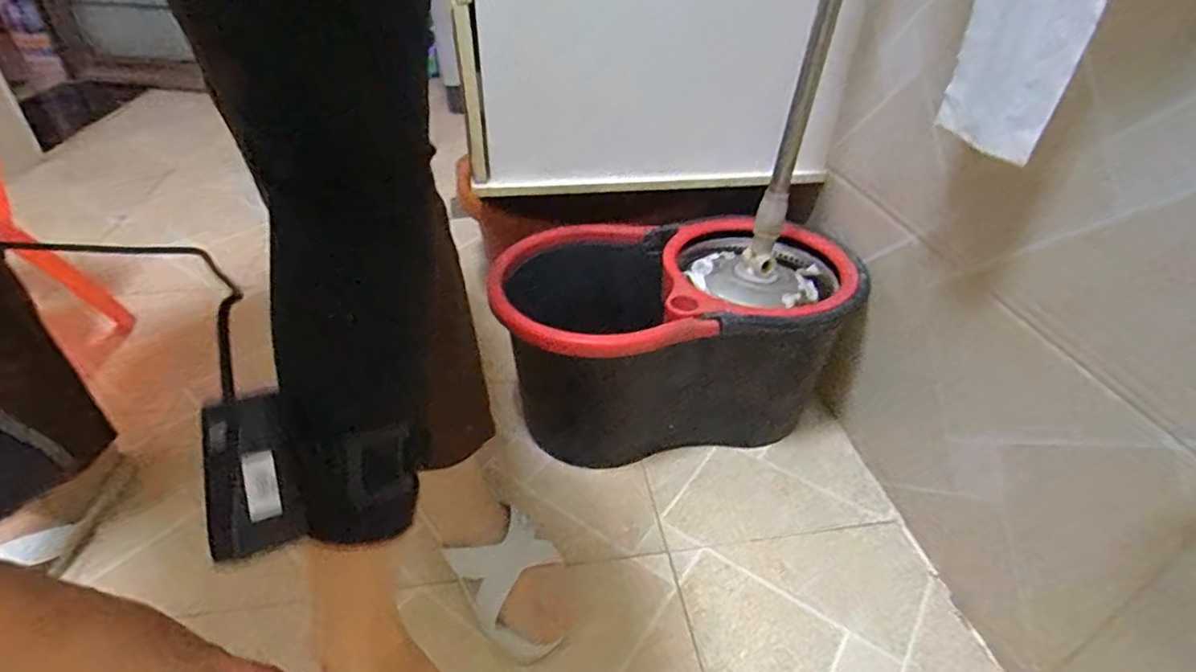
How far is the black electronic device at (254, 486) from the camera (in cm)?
25.6
